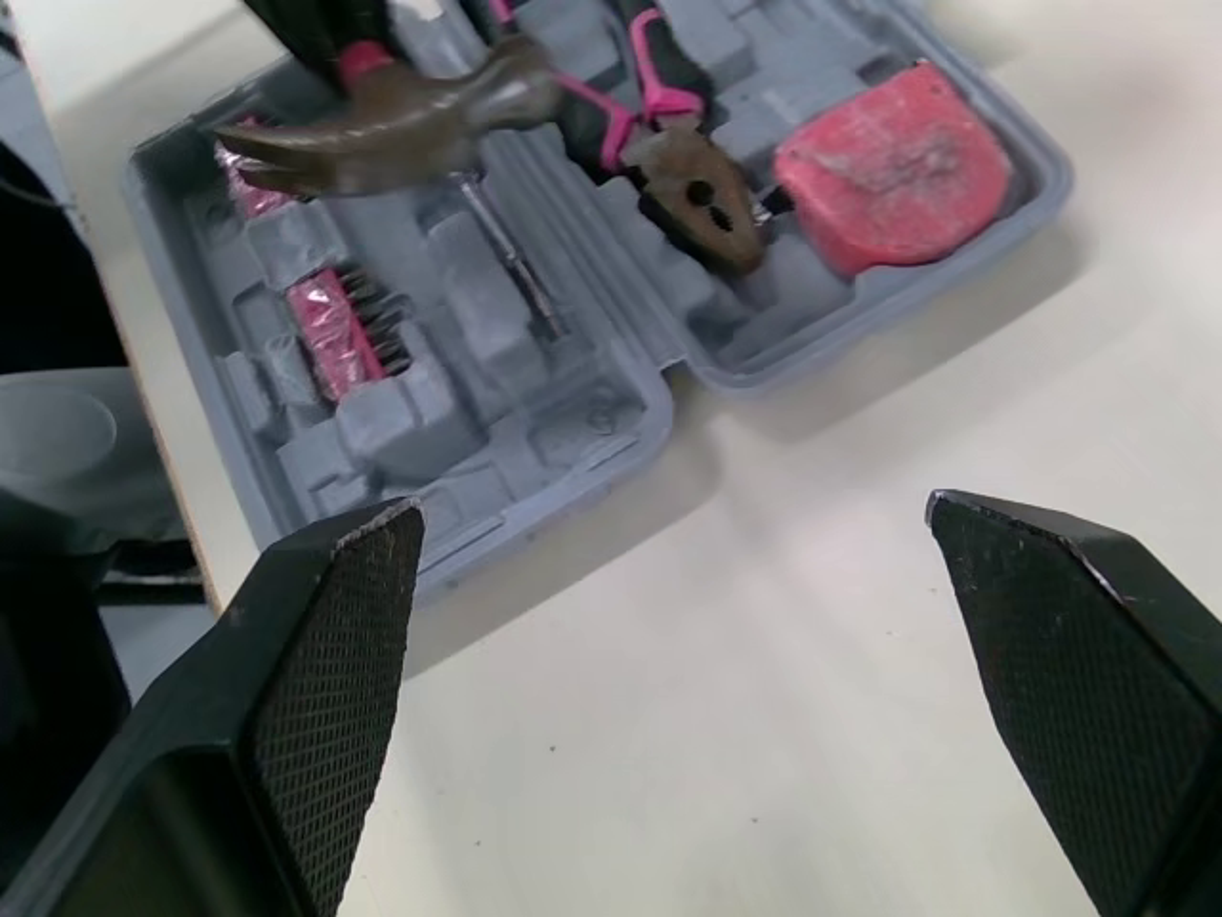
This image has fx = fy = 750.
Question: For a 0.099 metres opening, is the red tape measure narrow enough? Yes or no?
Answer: Yes

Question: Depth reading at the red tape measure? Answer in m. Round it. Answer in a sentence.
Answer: It's about 0.21 metres away.

